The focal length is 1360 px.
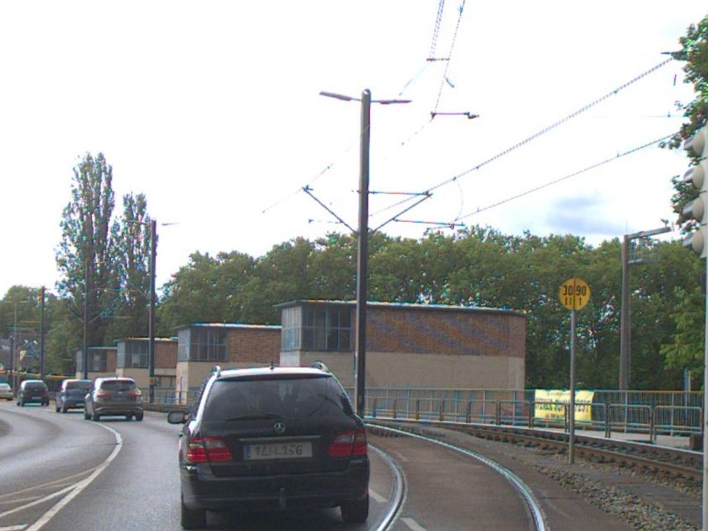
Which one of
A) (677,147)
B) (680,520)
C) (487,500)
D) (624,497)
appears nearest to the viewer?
(680,520)

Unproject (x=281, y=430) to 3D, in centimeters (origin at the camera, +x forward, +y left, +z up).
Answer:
(1109, 59, -129)

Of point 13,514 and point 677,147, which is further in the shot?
point 677,147

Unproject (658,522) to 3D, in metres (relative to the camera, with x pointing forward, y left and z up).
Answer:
(14.30, -3.22, -2.59)

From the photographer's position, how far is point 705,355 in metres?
34.6

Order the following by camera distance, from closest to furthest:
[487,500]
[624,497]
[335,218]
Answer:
[487,500] → [624,497] → [335,218]

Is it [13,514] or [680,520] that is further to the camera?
[13,514]

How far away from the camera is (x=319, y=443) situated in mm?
11130

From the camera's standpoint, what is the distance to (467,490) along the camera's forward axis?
55.9 ft

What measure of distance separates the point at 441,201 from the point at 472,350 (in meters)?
33.5

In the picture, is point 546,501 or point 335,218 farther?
point 335,218

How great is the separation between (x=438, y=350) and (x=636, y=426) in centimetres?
3378

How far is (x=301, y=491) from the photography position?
11.1 meters

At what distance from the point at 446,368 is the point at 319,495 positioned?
6276 centimetres

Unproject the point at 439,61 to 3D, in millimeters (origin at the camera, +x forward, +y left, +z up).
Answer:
(23780, -1482, 3353)

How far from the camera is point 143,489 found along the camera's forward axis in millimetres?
19654

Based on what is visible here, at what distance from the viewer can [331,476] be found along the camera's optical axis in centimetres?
1115

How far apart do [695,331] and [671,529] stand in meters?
21.9

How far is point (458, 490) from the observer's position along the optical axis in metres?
17.0

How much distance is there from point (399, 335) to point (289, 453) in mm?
61865

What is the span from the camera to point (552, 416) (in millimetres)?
44495

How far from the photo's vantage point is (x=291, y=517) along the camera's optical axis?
36.0 ft

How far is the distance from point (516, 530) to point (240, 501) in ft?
10.2
